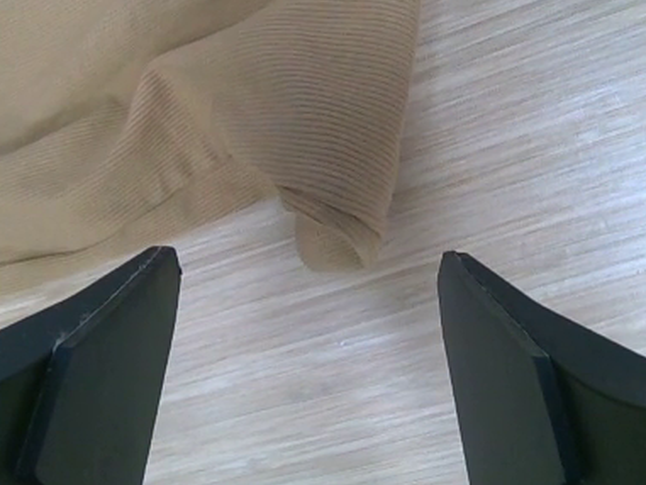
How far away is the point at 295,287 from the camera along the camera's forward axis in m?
0.233

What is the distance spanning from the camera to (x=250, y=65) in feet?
0.659

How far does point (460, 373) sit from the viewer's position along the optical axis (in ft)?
0.439

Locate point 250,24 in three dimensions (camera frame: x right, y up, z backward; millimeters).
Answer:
(-23, 69, -204)

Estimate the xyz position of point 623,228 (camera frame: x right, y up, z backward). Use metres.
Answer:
(0.094, 0.005, -0.209)

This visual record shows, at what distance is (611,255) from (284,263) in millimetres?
107

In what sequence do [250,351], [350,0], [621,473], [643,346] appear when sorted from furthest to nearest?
[250,351] > [643,346] > [350,0] > [621,473]

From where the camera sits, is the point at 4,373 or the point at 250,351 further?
the point at 250,351

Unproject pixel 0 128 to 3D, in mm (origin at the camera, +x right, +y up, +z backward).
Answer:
(-120, 43, -242)

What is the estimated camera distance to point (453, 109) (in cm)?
21.1

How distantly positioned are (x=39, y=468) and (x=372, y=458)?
0.574 ft

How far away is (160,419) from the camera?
254 mm

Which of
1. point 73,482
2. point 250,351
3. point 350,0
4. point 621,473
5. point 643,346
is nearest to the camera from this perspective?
point 621,473

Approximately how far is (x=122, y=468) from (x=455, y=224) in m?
0.136

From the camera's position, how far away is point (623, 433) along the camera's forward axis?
0.210 ft

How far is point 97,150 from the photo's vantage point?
228 millimetres

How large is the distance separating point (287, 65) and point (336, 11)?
0.072 feet

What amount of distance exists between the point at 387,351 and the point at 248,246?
0.060m

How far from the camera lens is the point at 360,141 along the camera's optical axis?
0.648 ft

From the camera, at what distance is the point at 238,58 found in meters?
0.203

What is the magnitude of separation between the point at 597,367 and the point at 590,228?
0.136 m

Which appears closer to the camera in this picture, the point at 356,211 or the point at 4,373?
the point at 4,373

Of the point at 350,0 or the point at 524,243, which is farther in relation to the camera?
the point at 524,243
